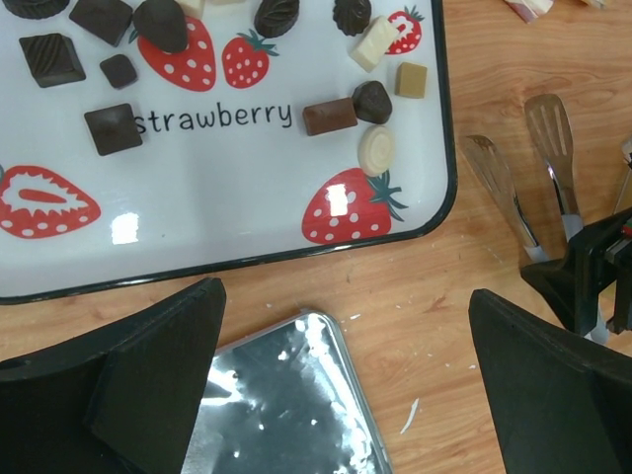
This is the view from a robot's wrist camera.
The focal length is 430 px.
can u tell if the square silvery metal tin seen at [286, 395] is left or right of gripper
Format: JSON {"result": "left"}
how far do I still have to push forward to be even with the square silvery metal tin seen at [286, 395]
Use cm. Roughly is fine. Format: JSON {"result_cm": 4}
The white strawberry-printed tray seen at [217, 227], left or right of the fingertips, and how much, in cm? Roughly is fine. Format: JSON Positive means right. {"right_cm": -9}
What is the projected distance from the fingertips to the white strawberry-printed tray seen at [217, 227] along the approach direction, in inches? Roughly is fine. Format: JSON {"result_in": 5}
